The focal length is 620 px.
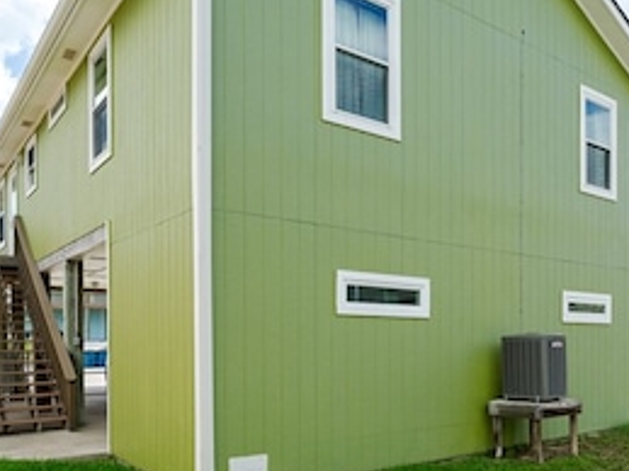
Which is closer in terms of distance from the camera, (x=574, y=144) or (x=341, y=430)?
(x=341, y=430)

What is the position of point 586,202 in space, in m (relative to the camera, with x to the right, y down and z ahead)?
(3.90, -0.45, 8.56)

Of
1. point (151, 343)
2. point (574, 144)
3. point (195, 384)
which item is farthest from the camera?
point (574, 144)

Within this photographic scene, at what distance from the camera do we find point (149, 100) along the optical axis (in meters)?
6.74

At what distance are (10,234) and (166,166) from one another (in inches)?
350

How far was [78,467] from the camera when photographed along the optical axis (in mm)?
6344

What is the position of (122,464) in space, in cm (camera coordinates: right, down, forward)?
(-197, 243, 653)

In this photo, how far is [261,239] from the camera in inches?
222

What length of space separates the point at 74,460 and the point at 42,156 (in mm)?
6169

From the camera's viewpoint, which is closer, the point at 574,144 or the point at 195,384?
the point at 195,384

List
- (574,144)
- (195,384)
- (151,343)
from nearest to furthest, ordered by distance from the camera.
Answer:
1. (195,384)
2. (151,343)
3. (574,144)

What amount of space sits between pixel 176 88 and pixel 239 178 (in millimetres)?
1090

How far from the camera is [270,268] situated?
5.64 metres

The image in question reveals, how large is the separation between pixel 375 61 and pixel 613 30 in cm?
457

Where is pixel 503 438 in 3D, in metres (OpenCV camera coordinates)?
(2.29, 2.45, 6.94)

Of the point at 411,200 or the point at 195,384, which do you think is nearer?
the point at 195,384

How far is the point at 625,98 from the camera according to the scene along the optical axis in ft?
31.2

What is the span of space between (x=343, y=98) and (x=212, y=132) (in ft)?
4.86

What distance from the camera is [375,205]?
6330 mm

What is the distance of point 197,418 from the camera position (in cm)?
510

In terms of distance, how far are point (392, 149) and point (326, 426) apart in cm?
289

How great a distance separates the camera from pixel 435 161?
6883 millimetres

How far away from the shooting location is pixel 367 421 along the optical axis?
19.4ft
